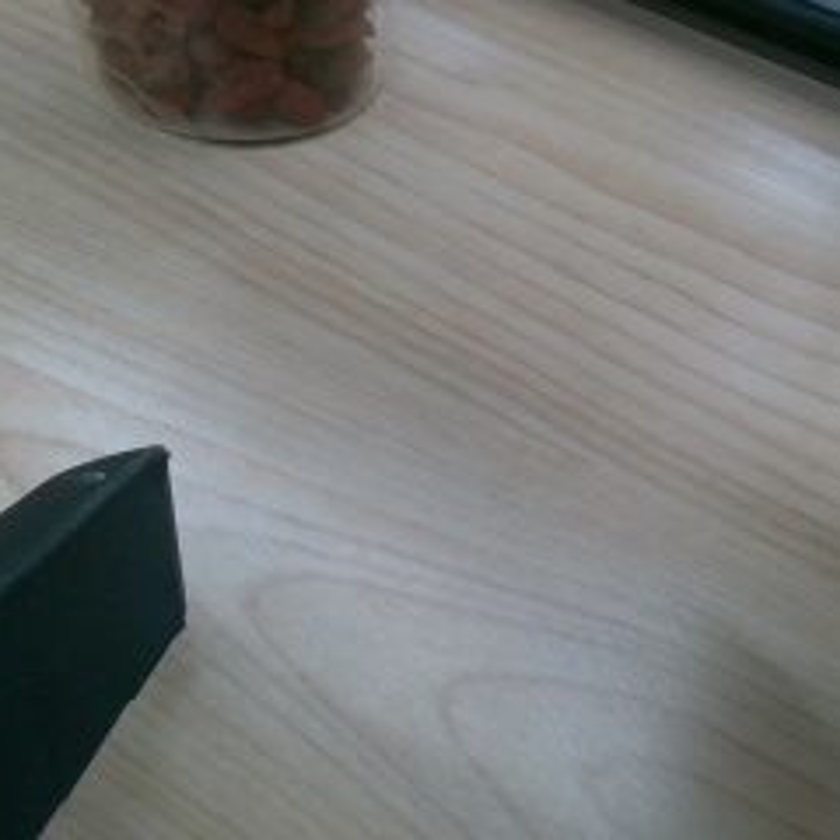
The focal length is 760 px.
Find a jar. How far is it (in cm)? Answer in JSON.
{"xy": [243, 71], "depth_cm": 14.3}
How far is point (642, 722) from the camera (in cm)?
10.4
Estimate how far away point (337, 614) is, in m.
0.105
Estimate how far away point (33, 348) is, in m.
0.121
